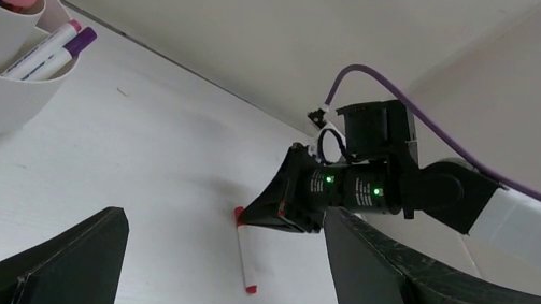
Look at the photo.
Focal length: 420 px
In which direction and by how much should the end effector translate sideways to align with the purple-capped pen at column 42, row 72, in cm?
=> 16.0 left
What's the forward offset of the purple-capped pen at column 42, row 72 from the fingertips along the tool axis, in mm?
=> 203
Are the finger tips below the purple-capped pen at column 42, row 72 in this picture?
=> yes
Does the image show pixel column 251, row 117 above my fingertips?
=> yes
